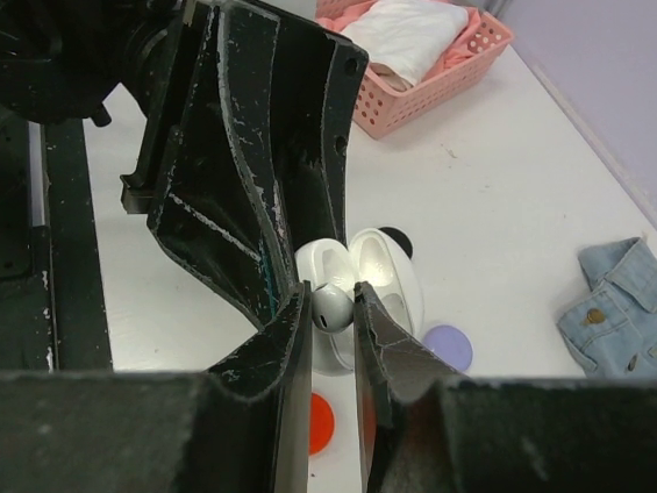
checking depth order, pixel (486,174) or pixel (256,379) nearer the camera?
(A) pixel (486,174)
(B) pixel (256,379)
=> (B)
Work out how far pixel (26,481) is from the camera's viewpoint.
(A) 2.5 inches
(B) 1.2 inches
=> (B)
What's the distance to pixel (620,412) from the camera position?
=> 1.3 inches.
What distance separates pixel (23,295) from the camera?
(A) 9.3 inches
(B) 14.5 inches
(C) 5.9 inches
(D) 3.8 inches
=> (B)
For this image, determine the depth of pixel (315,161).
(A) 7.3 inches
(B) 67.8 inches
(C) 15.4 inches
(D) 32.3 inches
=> (A)
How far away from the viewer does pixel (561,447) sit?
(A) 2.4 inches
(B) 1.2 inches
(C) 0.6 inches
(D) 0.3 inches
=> (B)
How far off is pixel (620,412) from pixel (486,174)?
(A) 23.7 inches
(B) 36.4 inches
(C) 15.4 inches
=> (A)
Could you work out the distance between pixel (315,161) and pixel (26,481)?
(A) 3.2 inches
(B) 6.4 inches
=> (B)
